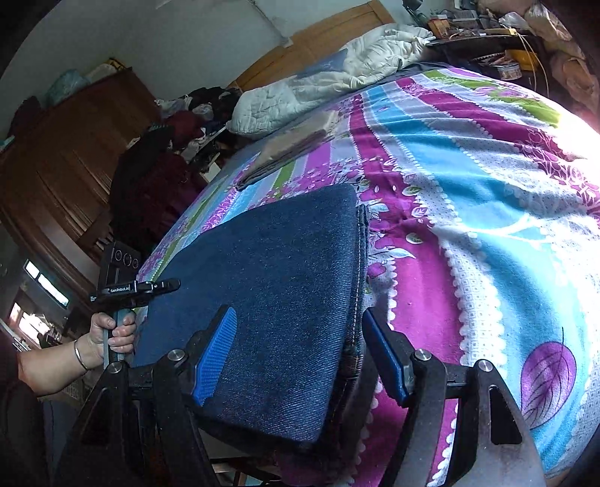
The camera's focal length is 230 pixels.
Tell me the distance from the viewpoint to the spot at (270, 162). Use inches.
24.2 in
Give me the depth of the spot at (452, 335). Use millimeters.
109 mm
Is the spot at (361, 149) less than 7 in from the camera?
no
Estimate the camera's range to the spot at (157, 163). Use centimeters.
127.7 cm
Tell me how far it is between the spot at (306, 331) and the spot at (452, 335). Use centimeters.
9.0 cm
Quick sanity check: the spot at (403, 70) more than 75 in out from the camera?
no
